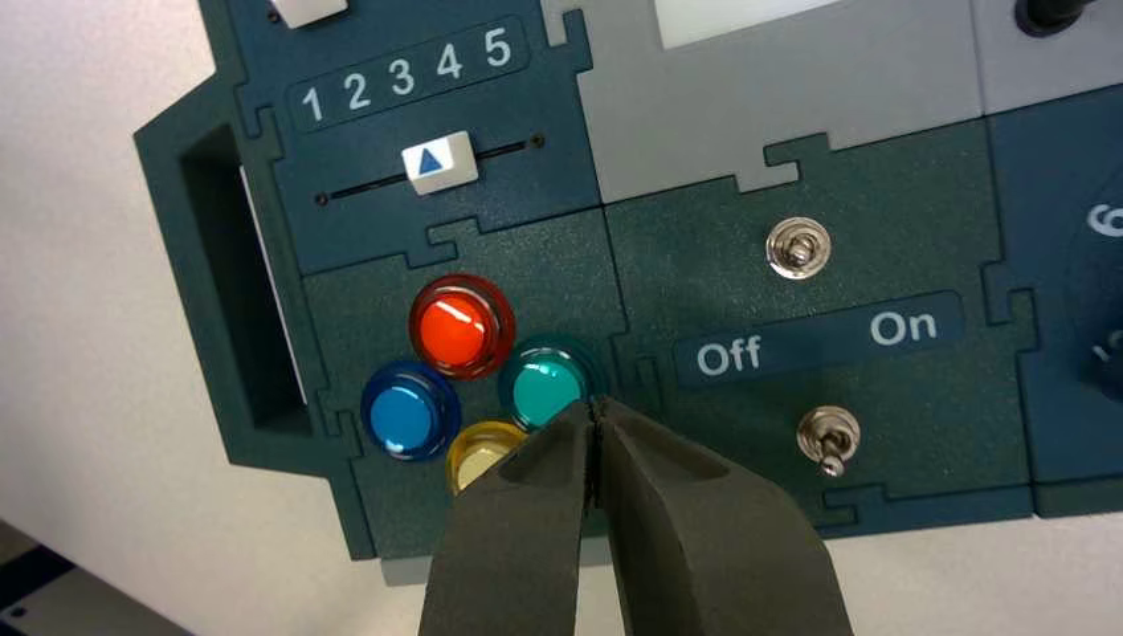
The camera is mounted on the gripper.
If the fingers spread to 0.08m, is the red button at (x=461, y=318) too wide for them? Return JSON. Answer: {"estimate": false}
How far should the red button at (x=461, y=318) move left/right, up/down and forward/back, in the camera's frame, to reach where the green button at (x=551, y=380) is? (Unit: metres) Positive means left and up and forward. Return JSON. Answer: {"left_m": -0.026, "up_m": -0.018, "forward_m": -0.002}
